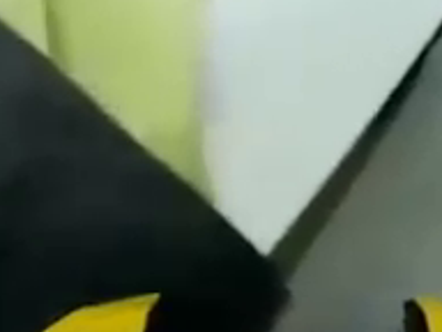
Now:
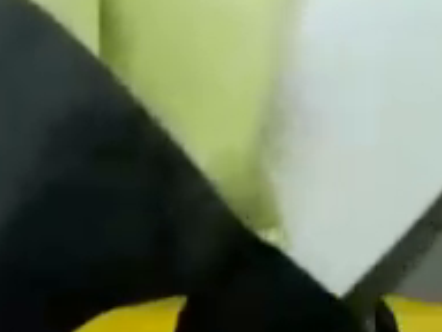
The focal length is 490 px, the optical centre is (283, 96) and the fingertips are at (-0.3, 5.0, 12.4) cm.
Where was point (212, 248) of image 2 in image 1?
[174, 243]
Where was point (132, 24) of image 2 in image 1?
[67, 24]
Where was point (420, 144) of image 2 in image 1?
[319, 122]
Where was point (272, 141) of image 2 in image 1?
[195, 130]
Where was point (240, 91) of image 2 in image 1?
[170, 83]
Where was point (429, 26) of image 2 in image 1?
[320, 19]
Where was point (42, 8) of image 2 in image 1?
out of view
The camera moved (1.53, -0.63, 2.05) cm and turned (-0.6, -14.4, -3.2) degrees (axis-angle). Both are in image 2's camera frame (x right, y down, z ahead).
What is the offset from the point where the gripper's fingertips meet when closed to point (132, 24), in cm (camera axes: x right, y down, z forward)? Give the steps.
Match in image 1: (67, 24)
Lens distortion: too large to triangulate
Depth ≈ 13.5 cm
Right of the camera ≈ -4.4 cm
Down from the camera ≈ -2.1 cm
From the fingertips = (right, down, depth) - fingertips = (-4.4, -2.1, 13.5) - (-0.3, 5.0, 12.4) = (-4.1, -7.1, 1.1) cm
Between the fingers? no
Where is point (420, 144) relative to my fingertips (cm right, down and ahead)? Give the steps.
Match in image 1: (319, 122)
Lens distortion: too large to triangulate
Depth ≈ 15.4 cm
Right of the camera = (x - centre x) · depth / focal length = (420 - 283) · 15.4 / 490 = 4.3 cm
Down from the camera = (y - centre y) · depth / focal length = (144 - 96) · 15.4 / 490 = 1.5 cm
From the fingertips = (right, down, depth) - fingertips = (4.3, 1.5, 15.4) - (-0.3, 5.0, 12.4) = (4.6, -3.5, 3.0) cm
Between the fingers? no
